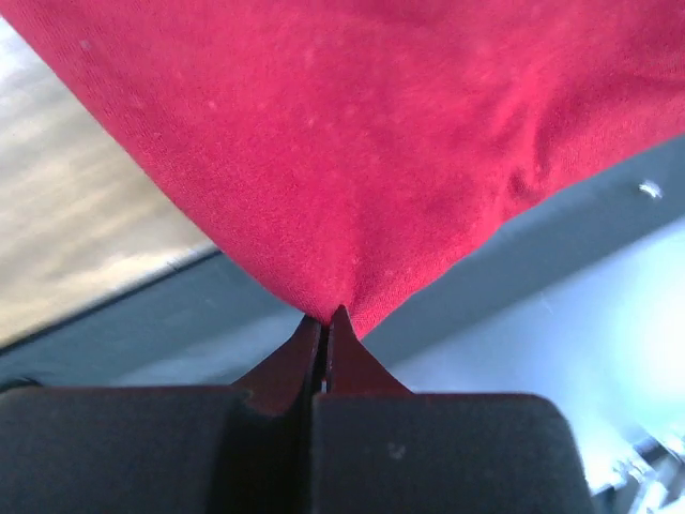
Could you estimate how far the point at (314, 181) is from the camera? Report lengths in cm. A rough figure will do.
16 centimetres
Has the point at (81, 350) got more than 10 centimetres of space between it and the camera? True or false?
true
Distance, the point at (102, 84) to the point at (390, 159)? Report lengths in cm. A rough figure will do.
10 centimetres
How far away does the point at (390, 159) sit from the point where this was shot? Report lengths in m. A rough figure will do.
0.16 metres
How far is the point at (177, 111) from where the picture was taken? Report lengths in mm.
137 millimetres
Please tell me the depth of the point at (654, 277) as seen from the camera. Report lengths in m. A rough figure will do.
0.31 metres
